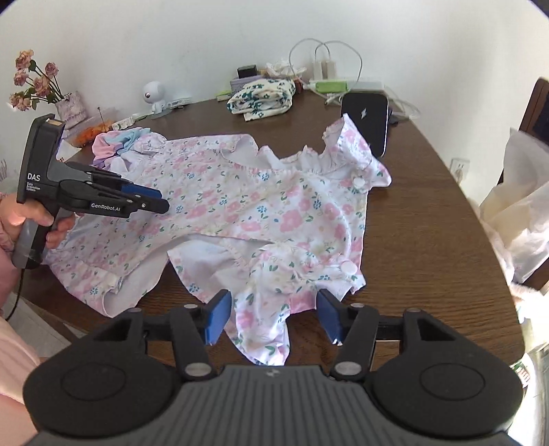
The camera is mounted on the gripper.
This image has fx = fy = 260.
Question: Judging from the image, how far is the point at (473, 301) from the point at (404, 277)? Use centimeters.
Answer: ~7.0 cm

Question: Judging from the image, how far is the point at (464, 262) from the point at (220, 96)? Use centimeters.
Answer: ~78.4 cm

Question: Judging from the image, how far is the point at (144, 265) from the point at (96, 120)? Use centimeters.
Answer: ~93.7 cm

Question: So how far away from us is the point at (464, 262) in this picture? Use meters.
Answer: ~0.191 m

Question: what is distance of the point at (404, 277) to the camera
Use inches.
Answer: ~7.7 in

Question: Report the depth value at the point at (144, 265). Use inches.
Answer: ~9.5 in

